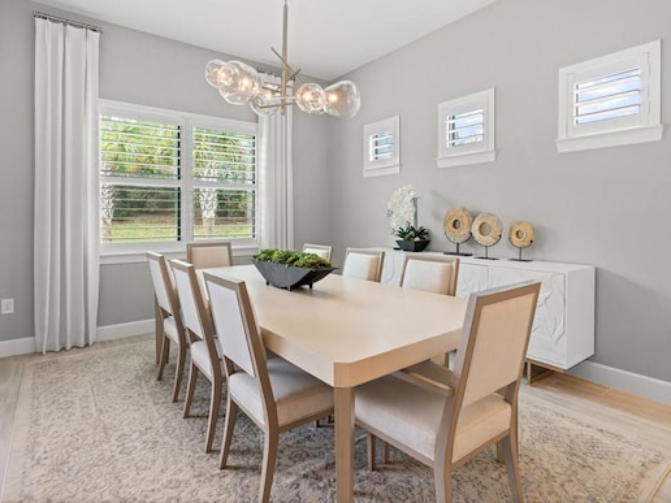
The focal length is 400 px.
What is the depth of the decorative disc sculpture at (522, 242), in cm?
311.3
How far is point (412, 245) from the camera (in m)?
3.85
